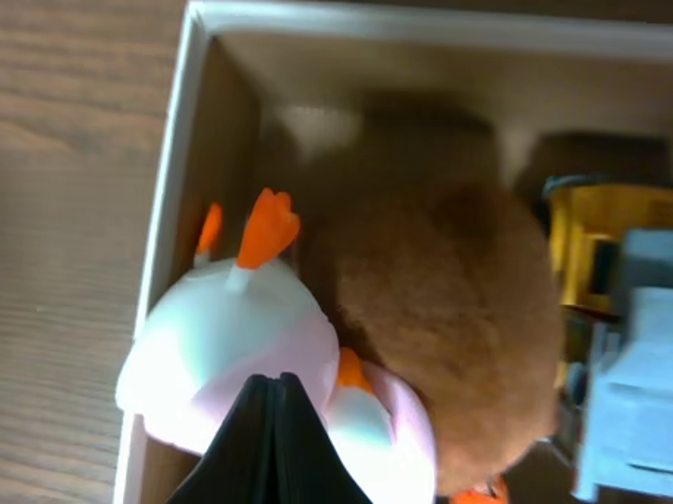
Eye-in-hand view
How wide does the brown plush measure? 5.5 centimeters.
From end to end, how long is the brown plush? 8.0 centimeters.
